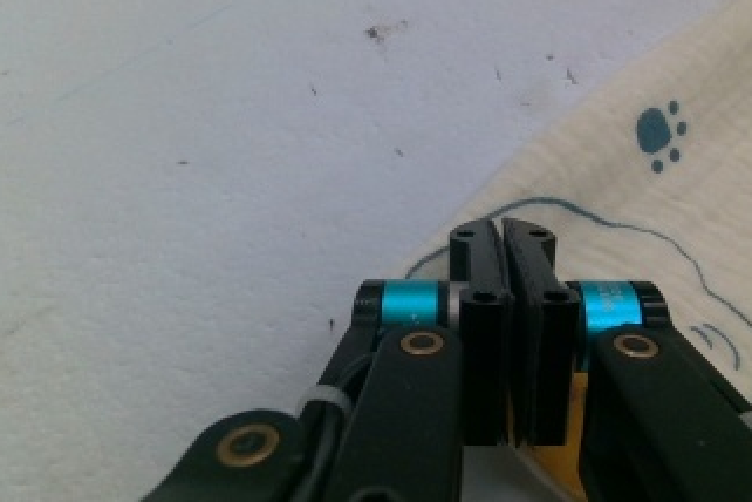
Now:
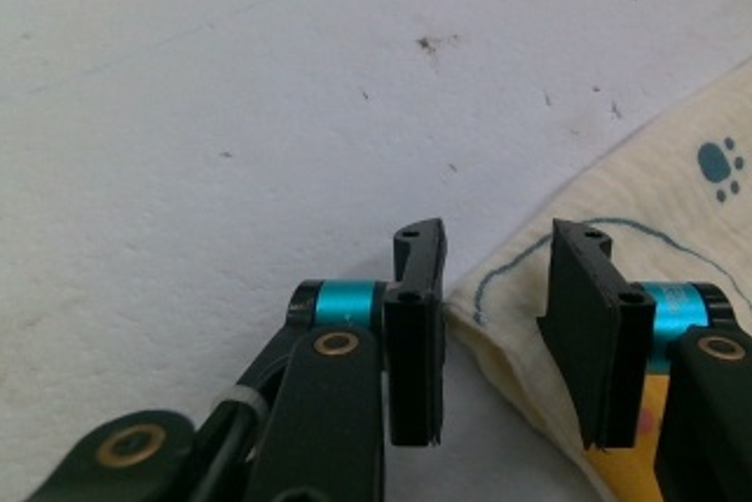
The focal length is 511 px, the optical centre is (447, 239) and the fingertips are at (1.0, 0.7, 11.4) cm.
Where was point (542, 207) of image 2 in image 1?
[484, 184]
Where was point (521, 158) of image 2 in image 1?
[469, 136]
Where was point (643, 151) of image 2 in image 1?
[582, 123]
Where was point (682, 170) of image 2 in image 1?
[618, 142]
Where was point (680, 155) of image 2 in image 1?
[618, 126]
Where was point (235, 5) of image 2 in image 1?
[191, 20]
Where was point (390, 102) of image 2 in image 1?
[338, 95]
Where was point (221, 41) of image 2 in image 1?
[178, 55]
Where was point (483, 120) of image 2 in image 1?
[431, 103]
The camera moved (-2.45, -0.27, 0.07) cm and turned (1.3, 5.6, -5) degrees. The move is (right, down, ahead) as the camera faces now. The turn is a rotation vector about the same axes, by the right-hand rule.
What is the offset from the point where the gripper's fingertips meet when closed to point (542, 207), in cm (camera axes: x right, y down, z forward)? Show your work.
Same point in image 1: (484, 184)
Lens distortion: small
With the camera's turn undone = (484, 184) rotated by (-1.3, -5.6, 5) degrees = (438, 197)
Shift in x = 438 - 542 = -104 px
Pixels from centre = 438 - 447 = -9 px
Depth = (focal length × move right - pixels from centre × move ahead) / shift = (511 × (-2.45) - (-9) × 0.07) / (-104) = (-1251.95 - (-0.63)) / (-104) = -1251.32 / (-104) = 12.0 cm
Right of the camera = (x - centre x) × depth / focal length = (542 - 447) × 12.0 / 511 = 2.2 cm
Down from the camera = (y - centre y) × depth / focal length = (207 - 239) × 12.0 / 511 = -0.8 cm
Offset = (right, down, depth) - fingertips = (2.2, -0.8, 12.0) - (1.0, 0.7, 11.4) = (1.2, -1.5, 0.6) cm
Is that point where the fingertips would close? maybe
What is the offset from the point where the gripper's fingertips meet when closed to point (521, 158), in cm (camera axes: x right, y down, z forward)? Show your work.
Same point in image 1: (469, 136)
Lens distortion: small
With the camera's turn undone = (469, 136) rotated by (-1.3, -5.6, 5) degrees = (427, 148)
Shift in x = 427 - 521 = -94 px
Pixels from centre = 427 - 447 = -20 px
Depth = (focal length × move right - pixels from centre × move ahead) / shift = (511 × (-2.45) - (-20) × 0.07) / (-94) = (-1251.95 - (-1.4)) / (-94) = -1250.55 / (-94) = 13.3 cm
Right of the camera = (x - centre x) × depth / focal length = (521 - 447) × 13.3 / 511 = 1.9 cm
Down from the camera = (y - centre y) × depth / focal length = (158 - 239) × 13.3 / 511 = -2.1 cm
Offset = (right, down, depth) - fingertips = (1.9, -2.1, 13.3) - (1.0, 0.7, 11.4) = (0.9, -2.8, 1.9) cm
Is that point where the fingertips would close? no
